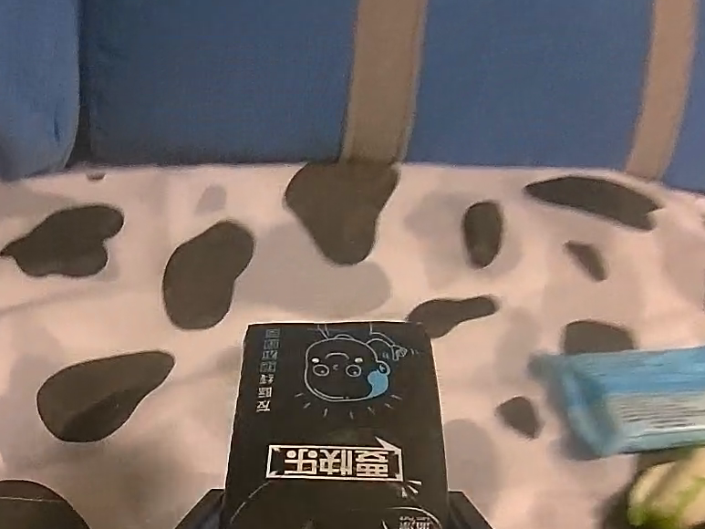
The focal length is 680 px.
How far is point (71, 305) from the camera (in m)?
0.311
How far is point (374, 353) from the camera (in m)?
0.164
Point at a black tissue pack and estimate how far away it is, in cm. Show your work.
Location: (335, 456)
Opposite edges: (229, 461), (444, 461)
Span in the image = 444 - 229 = 215 px
True span ≈ 4.4 cm
Distance = focal length · true span / span in the image = 680 · 4.4 / 215 = 13.9 cm
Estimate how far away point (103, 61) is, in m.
0.386
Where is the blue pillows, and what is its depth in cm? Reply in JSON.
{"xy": [435, 0], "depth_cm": 38.5}
